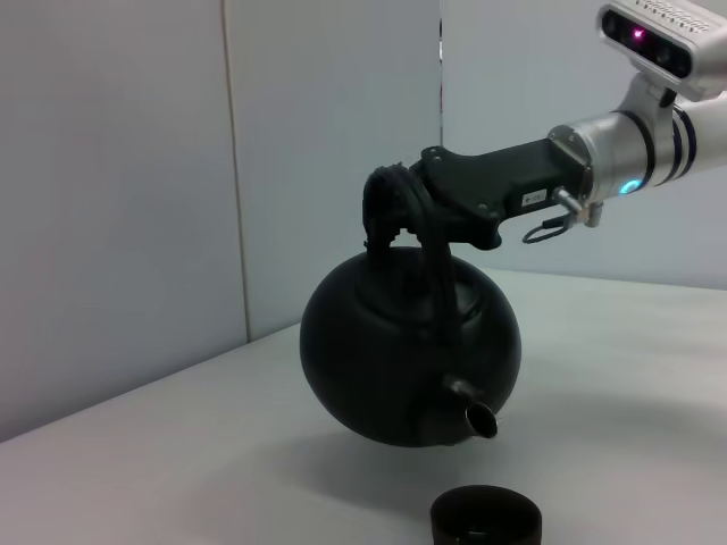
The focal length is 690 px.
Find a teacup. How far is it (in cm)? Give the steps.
Pixel: (485, 519)
Endpoints: (431, 514), (541, 514)
Size in pixels = 541 - 431 = 110 px
Real size ~ 5.1 cm
Distance from the camera = focal length * real size / size in pixels = 690 * 5.1 / 110 = 32.0 cm
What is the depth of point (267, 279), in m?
0.715
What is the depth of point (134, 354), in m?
0.589
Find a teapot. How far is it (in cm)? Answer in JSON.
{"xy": [398, 353], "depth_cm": 35.5}
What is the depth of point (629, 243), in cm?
88.3
